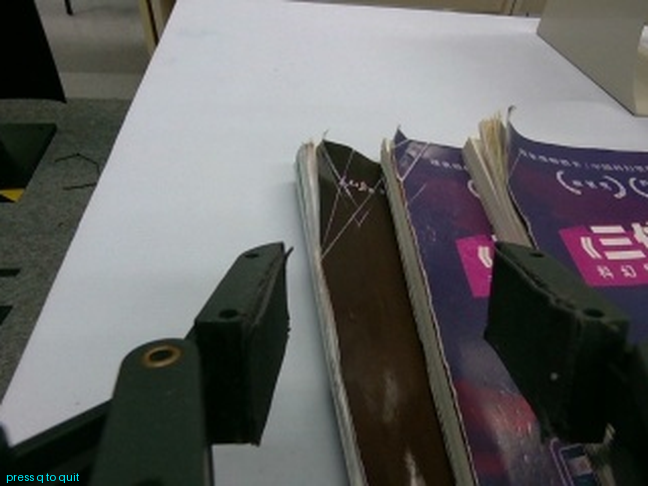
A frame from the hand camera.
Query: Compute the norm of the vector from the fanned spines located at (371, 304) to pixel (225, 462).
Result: approximately 60 mm
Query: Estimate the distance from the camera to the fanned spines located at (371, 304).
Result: approximately 138 mm
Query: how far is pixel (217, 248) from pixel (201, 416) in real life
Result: approximately 117 mm
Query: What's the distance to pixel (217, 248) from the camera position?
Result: approximately 167 mm
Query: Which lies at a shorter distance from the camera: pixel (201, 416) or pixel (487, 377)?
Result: pixel (201, 416)
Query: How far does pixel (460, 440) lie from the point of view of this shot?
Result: approximately 104 mm
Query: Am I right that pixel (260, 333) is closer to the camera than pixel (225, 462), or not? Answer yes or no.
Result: yes
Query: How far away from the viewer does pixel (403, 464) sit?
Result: approximately 106 mm
